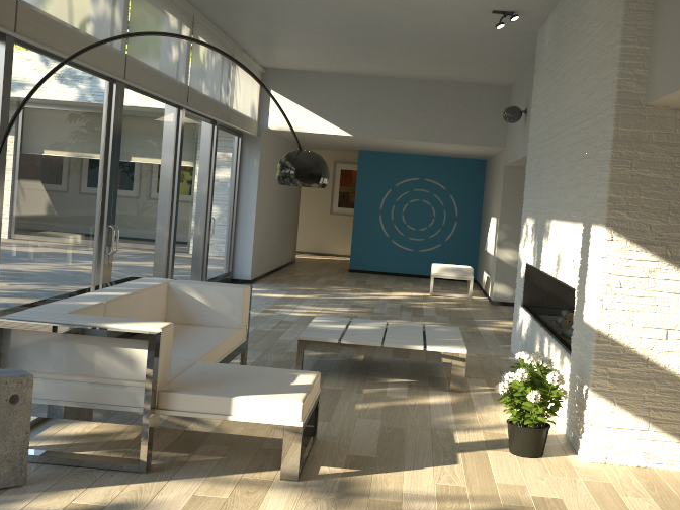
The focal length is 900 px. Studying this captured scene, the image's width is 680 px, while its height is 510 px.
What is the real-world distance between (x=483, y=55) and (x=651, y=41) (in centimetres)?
541

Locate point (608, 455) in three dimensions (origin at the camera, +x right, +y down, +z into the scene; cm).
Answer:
(146, 109, 484)

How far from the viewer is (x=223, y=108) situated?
10.4 metres

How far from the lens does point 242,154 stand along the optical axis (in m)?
12.7

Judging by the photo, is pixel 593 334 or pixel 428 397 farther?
pixel 428 397

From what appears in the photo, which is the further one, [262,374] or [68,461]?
[262,374]

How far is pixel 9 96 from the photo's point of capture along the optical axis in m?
5.14

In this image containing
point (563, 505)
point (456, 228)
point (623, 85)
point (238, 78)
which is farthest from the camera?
point (456, 228)

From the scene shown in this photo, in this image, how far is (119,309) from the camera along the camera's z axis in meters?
5.26

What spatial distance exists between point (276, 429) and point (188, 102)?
5.33 meters

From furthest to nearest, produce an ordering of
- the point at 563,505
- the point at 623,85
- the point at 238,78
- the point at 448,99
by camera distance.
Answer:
the point at 448,99 → the point at 238,78 → the point at 623,85 → the point at 563,505

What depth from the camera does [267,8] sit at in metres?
8.47

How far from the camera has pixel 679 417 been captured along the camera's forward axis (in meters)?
4.79

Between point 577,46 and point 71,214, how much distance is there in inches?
145

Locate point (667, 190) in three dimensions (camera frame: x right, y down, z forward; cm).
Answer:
(176, -34, 473)

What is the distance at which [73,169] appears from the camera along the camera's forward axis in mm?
6277

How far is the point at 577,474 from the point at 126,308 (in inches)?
107

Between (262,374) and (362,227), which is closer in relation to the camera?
(262,374)

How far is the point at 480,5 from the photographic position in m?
7.53

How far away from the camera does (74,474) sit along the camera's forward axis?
4110mm

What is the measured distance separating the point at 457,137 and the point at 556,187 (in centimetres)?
604

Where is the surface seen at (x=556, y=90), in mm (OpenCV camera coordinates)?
(1686, -1283, 6893)

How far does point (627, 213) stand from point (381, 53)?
20.3 ft
